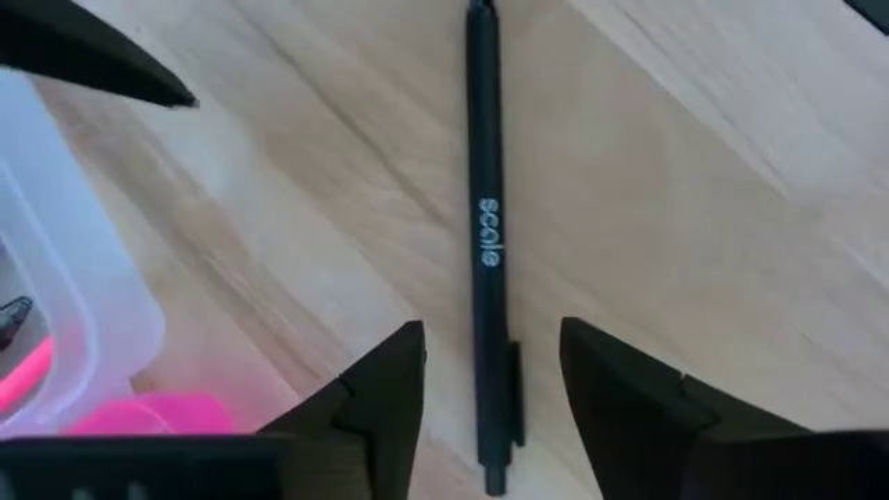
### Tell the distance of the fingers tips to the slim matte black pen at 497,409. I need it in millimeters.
26

